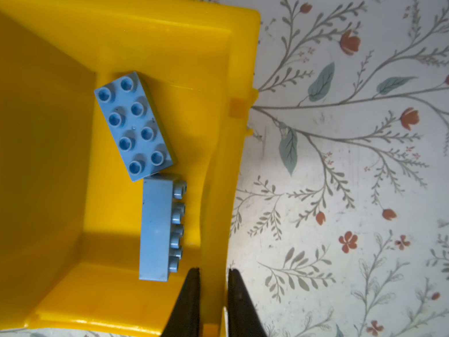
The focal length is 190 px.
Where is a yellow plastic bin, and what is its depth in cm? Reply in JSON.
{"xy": [45, 199], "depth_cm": 11.8}
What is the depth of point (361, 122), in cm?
15.6
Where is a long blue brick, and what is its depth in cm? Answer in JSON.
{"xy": [124, 98], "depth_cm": 12.8}
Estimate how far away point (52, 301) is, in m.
0.124
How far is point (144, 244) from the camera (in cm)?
12.6
